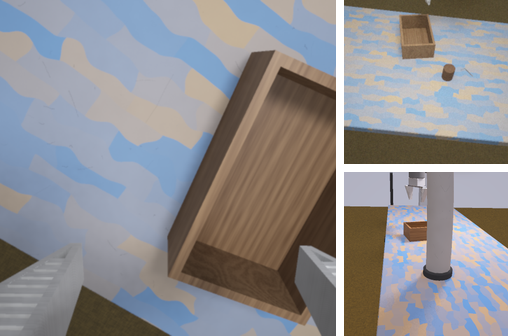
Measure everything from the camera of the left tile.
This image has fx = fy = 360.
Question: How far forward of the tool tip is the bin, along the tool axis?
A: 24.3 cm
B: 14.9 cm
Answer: B

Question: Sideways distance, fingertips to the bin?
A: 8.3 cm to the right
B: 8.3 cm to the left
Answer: A

